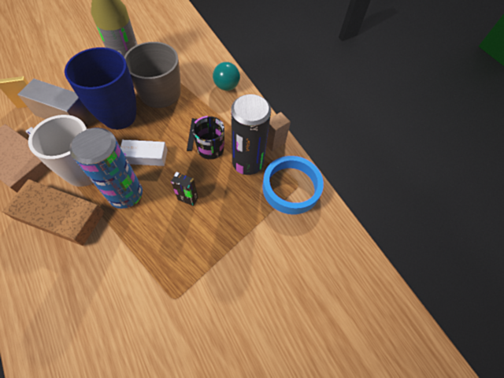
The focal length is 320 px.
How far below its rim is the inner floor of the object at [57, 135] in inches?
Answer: 3
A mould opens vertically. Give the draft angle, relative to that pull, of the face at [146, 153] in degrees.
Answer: 89
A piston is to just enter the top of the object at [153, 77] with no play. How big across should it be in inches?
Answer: 3
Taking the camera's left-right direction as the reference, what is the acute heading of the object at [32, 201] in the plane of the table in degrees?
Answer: 20
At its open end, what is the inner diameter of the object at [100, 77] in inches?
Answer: 3
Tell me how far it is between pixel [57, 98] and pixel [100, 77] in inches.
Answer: 3
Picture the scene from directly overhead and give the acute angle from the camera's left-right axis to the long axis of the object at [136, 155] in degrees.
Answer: 2
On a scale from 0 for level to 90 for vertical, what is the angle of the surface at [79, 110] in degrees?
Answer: 90
